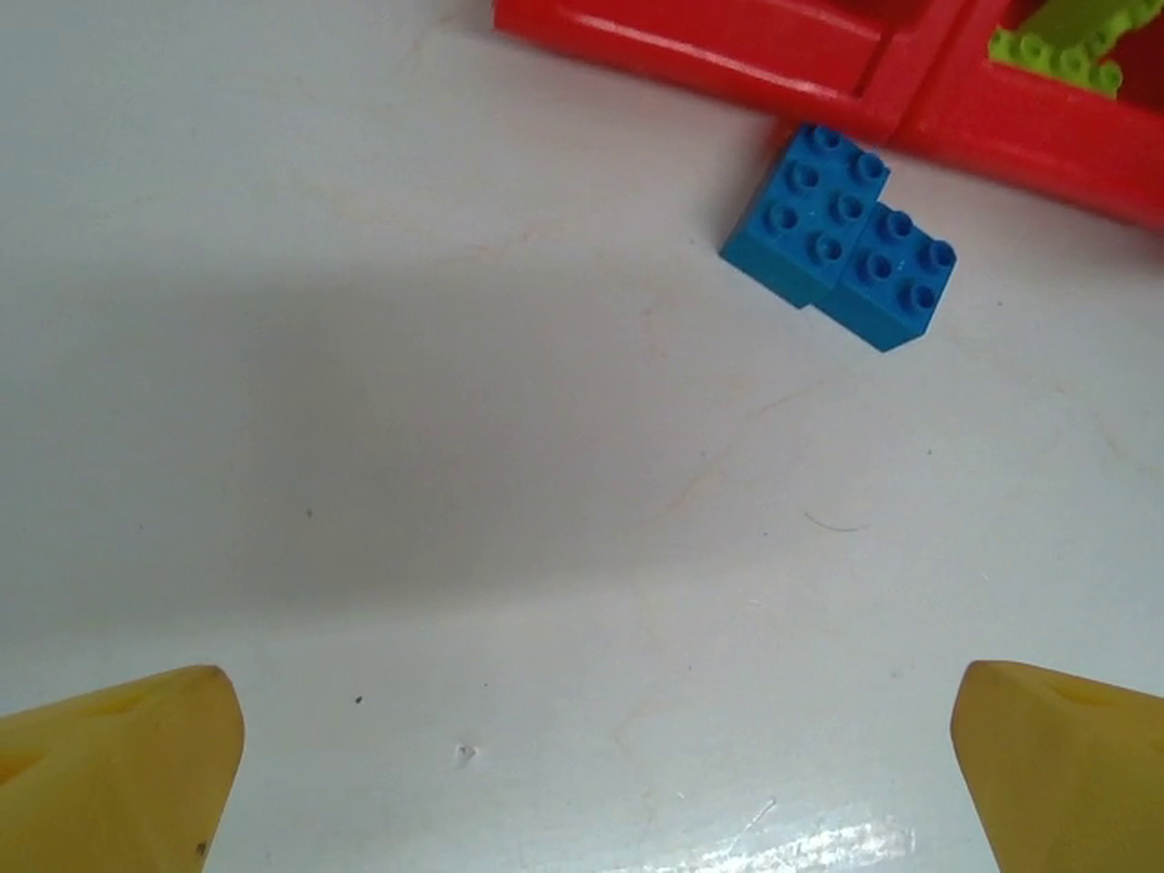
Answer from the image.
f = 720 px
width across the blue brick seen at x=793, y=240 ... 3.2 centimetres
real distance the lime-green lego seen at x=1028, y=53 to the blue brick seen at x=793, y=240 ... 10.2 centimetres
true length of the blue brick seen at x=793, y=240 ... 5.0 centimetres
